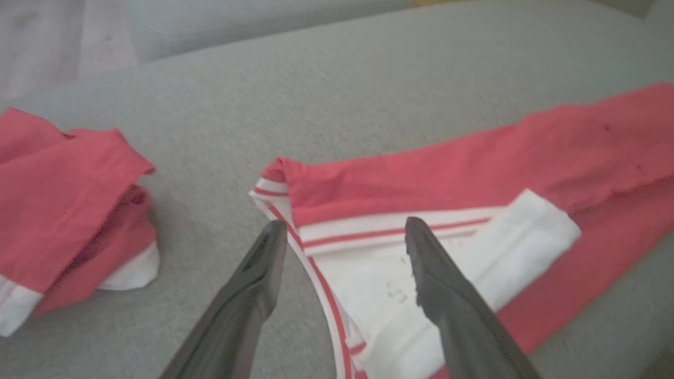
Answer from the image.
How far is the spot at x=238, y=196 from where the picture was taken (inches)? 8.3 in.
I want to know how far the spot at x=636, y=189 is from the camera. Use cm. 21.9 cm.
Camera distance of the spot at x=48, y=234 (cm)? 14.2 cm.
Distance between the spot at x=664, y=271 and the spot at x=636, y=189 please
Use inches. 2.5 in.
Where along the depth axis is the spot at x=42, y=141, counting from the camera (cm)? 17.6 cm.
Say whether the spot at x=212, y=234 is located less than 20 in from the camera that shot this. Yes.
